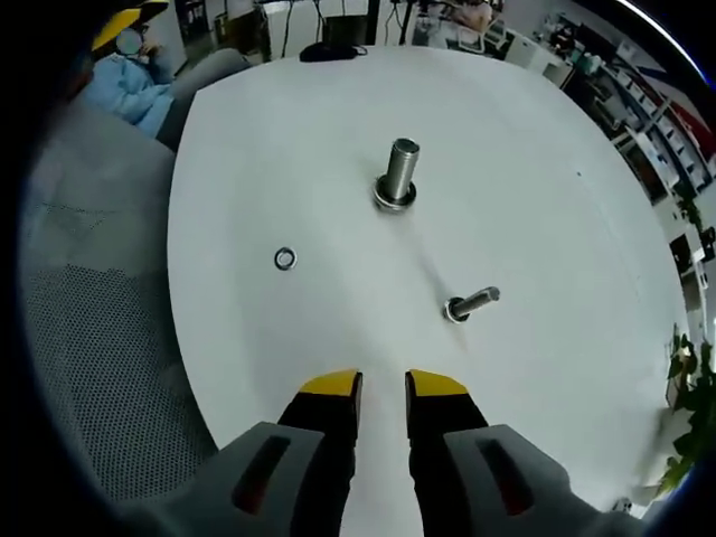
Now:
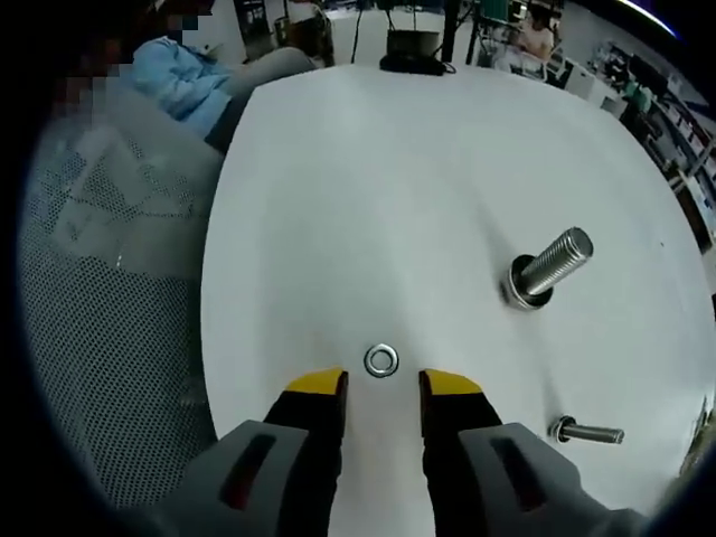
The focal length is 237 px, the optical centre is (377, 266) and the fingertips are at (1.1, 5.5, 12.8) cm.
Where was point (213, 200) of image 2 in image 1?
[169, 203]
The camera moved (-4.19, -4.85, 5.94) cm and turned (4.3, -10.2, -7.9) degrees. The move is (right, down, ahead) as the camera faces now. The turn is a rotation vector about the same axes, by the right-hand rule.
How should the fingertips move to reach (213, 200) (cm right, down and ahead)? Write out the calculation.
Match in image 1: (169, 203)
Lens distortion: too large to triangulate
Estimated depth ≈ 19.9 cm
Right of the camera ≈ -17.4 cm
Down from the camera ≈ -7.0 cm
From the fingertips = (right, down, depth) − fingertips = (-17.4, -7.0, 19.9) − (1.1, 5.5, 12.8) = (-18.5, -12.5, 7.1) cm
Between the fingers? no
